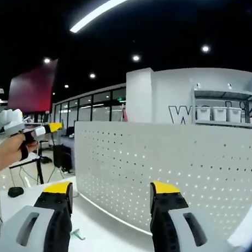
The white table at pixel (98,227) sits 28 centimetres from the camera.
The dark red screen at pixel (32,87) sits 55 centimetres from the camera.
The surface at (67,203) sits 7 centimetres from the camera.
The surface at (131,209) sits 31 centimetres from the camera.
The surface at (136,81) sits 277 centimetres from the camera.
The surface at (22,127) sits 22 centimetres from the camera.
